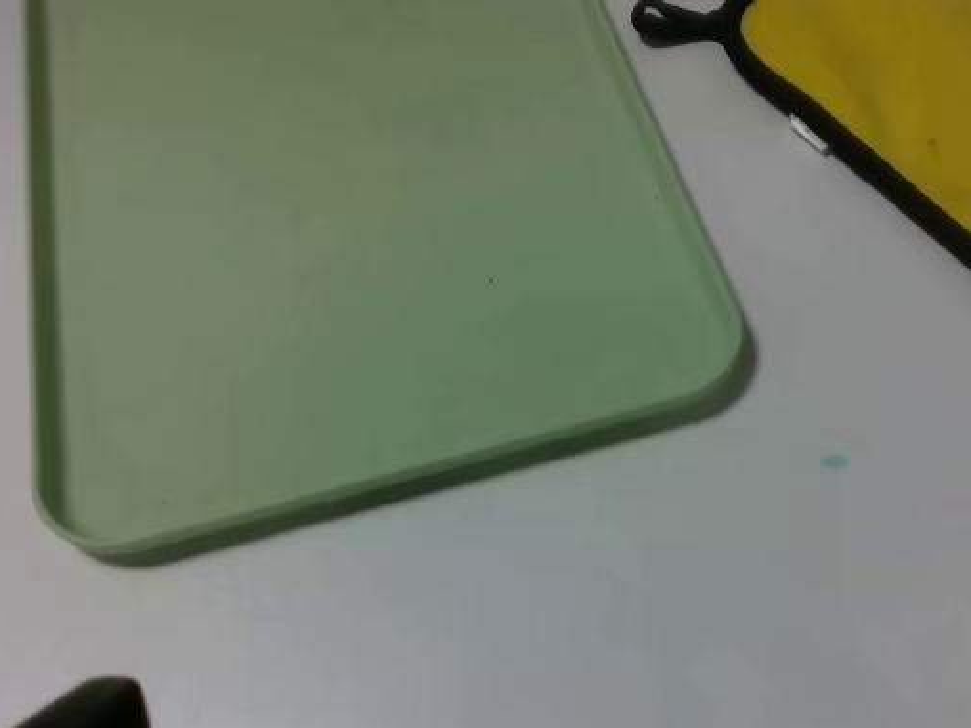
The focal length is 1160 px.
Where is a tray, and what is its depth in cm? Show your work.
Position in the image: (369, 249)
Edge pixels: (33, 281), (719, 270)
Apparent span = sqrt((719 - 33)^2 + (281 - 270)^2) = 686 px
Actual span ≈ 27.8 cm
Distance from the camera = focal length * actual span / apparent span = 1160 * 27.8 / 686 = 47.0 cm
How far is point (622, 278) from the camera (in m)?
0.468
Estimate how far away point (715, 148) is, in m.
0.506
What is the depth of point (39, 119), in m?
0.527
